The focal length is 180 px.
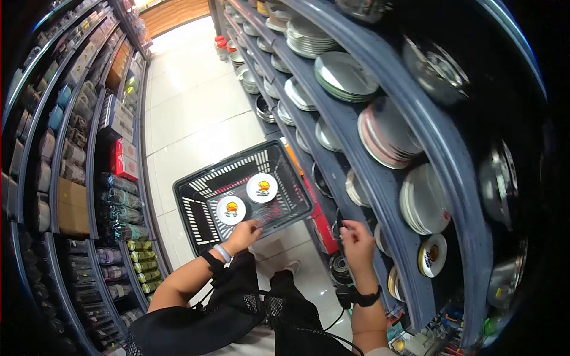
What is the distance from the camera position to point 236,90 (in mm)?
2232

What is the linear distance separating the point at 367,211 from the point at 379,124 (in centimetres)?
38.3

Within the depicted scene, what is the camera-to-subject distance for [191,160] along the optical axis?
2146mm

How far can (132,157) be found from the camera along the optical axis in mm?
1190

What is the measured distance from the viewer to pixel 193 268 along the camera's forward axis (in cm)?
32.2

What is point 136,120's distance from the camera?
1403mm

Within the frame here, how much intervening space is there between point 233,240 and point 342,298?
304 millimetres

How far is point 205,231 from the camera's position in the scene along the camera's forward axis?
69.4cm

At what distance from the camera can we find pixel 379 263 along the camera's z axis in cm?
57.5

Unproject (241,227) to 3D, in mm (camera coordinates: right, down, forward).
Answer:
(-94, 165, 468)

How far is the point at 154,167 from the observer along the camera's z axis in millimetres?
1451

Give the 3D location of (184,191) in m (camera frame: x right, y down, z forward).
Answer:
(-0.557, 0.157, 1.005)

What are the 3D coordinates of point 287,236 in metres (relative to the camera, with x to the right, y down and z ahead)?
(0.079, 0.495, 1.228)

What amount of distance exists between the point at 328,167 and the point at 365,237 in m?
0.41

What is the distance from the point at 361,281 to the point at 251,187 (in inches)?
22.70

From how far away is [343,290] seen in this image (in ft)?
1.03
